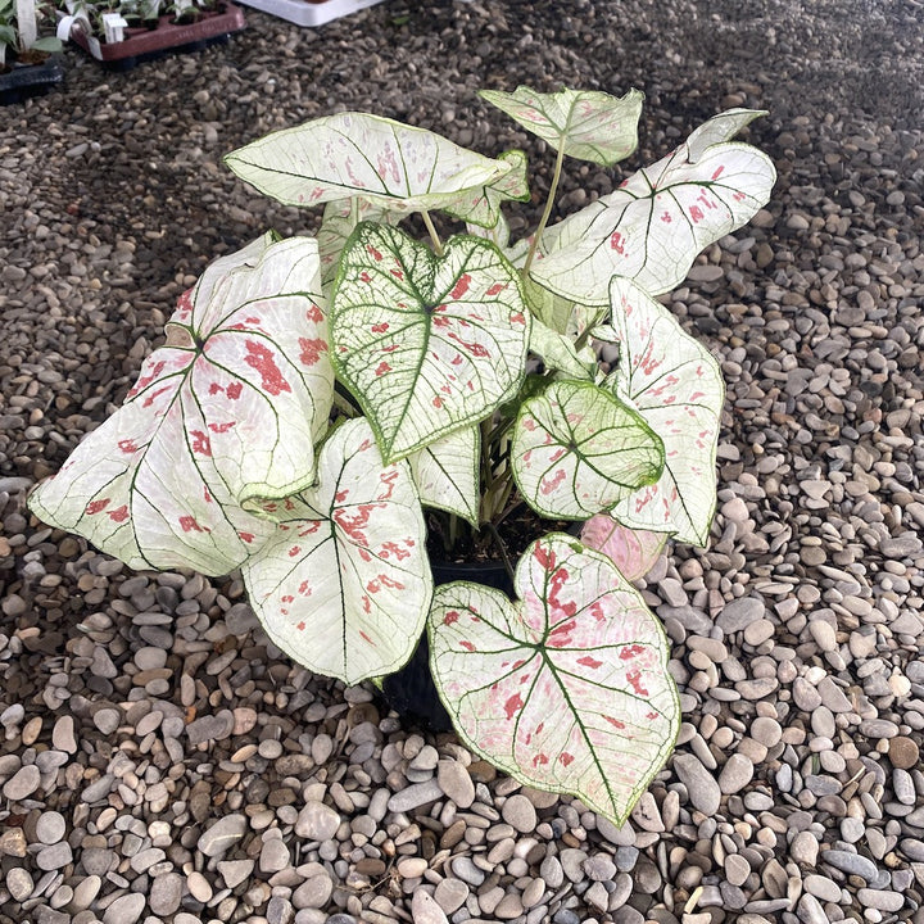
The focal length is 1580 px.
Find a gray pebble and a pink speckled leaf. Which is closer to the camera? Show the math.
Gray pebble: pixel (698, 783), depth ≈ 116.8 cm
Pink speckled leaf: pixel (208, 420), depth ≈ 94.6 cm
Depths: 94.6 < 116.8
Answer: pink speckled leaf
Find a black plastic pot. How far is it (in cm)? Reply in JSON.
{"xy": [416, 671], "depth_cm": 113.7}
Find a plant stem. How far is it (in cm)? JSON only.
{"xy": [547, 209], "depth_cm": 105.3}
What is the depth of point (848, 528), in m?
1.363
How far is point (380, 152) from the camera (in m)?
1.006
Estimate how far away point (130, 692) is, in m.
1.228
